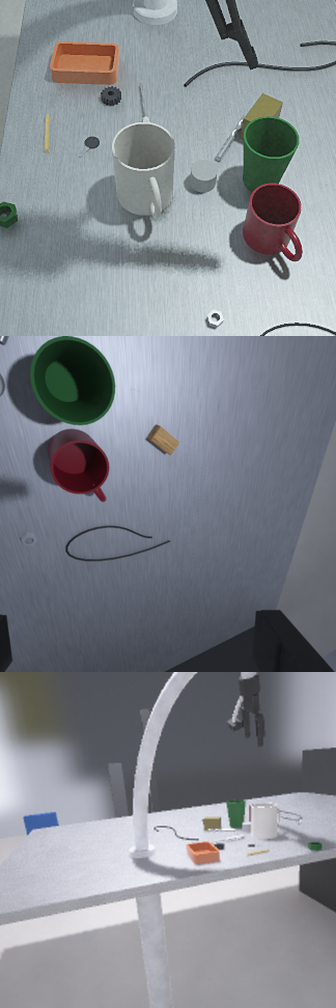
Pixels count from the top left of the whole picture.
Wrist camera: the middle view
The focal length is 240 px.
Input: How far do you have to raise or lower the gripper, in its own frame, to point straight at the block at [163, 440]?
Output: 9.4 centimetres up.
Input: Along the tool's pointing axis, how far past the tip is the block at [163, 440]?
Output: 34.0 centimetres.
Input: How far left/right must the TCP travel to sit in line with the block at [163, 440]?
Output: 1.5 centimetres right.
